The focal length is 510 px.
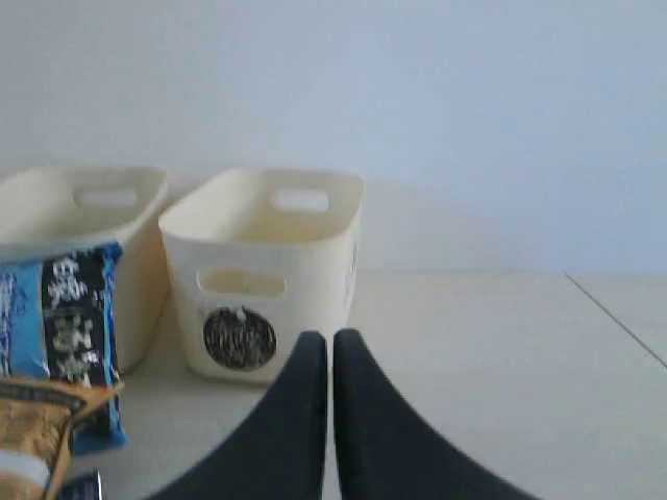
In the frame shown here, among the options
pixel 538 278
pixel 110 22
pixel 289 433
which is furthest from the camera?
pixel 538 278

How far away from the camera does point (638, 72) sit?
62.0 cm

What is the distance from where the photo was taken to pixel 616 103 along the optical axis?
63.3 cm

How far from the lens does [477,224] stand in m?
0.688

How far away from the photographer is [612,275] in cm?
71.8

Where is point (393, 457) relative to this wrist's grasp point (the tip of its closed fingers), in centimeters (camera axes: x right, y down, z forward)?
(0.9, -0.2, -5.2)

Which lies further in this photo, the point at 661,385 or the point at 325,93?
the point at 325,93

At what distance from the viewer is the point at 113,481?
378 mm

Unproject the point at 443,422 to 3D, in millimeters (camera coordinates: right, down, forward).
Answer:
(94, 164, 437)

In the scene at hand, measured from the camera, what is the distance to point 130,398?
46.5 centimetres

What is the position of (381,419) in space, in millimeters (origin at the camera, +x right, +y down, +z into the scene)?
(8, 29, 79)

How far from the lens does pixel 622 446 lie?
413 mm

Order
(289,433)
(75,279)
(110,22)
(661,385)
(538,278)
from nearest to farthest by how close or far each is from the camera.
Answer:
(289,433)
(75,279)
(661,385)
(110,22)
(538,278)

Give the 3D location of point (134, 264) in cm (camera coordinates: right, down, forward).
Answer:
(-18.4, 3.3, 48.2)

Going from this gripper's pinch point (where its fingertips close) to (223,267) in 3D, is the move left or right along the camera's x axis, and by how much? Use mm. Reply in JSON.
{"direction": "left", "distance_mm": 90}

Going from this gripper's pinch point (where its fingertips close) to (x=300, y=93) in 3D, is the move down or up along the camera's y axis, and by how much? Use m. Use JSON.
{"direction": "up", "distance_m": 0.195}

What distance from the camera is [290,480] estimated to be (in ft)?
0.203

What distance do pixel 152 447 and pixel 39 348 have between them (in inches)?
4.74

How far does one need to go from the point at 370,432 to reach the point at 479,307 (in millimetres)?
579

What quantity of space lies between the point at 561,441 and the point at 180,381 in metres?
0.335

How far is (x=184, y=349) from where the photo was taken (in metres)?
0.488

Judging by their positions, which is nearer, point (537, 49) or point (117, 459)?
point (117, 459)

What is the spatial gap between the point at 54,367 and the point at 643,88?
68.2 centimetres

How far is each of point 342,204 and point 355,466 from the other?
0.569 m

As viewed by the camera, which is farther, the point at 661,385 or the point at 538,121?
the point at 538,121

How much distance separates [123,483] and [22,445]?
0.354 ft

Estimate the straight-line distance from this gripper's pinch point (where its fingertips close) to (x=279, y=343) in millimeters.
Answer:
347
